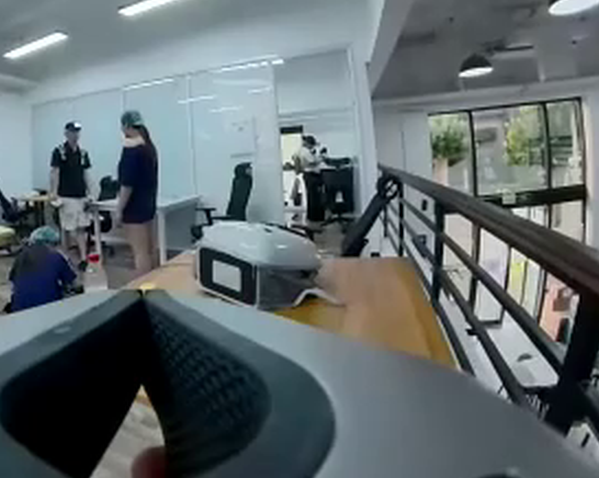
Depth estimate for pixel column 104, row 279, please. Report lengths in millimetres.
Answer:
803 millimetres
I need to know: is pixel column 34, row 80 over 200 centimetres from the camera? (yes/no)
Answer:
Yes
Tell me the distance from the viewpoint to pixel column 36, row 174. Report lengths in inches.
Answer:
172.0 inches
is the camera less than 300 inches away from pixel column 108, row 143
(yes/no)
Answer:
Yes
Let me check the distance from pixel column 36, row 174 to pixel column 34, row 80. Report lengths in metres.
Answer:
1.775 metres
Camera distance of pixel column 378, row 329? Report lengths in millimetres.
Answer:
954 millimetres
